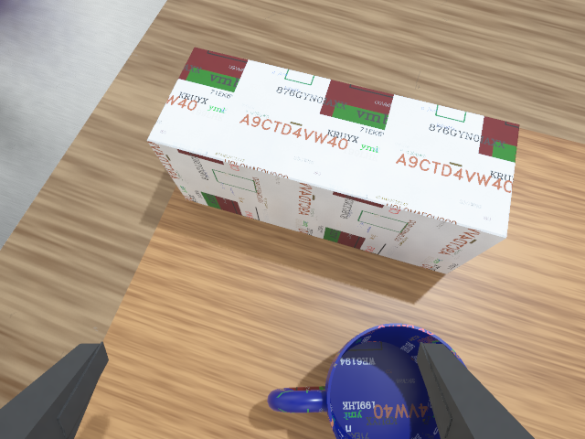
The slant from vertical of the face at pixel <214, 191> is 0°.
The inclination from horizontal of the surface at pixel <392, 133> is 0°.
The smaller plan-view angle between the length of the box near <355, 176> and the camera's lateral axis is 17°.
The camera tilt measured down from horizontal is 69°.
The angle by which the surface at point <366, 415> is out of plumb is 90°.
